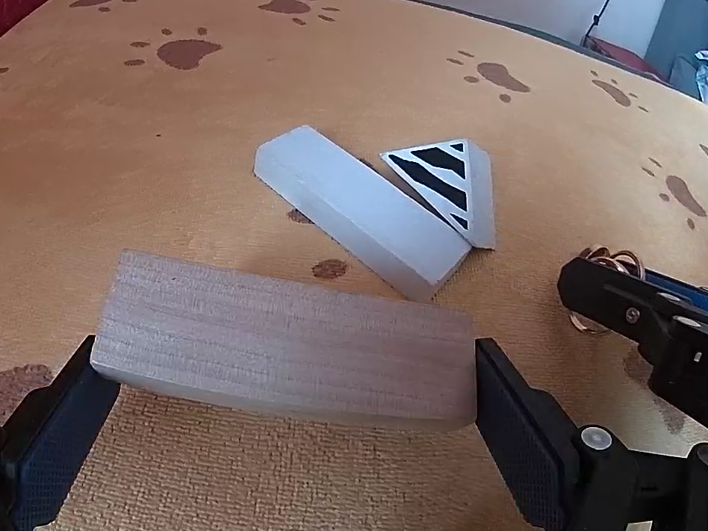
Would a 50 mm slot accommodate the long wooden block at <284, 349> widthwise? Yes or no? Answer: yes
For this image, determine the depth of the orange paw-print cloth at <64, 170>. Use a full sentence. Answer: The estimated depth of the orange paw-print cloth at <64, 170> from the camera is 187 mm.
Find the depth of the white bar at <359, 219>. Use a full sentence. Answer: The distance from the camera to the white bar at <359, 219> comes out to 165 mm.
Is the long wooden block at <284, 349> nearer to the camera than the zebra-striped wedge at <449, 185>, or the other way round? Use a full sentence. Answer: When the zebra-striped wedge at <449, 185> and the long wooden block at <284, 349> are compared by distance to the camera, the closer is the long wooden block.
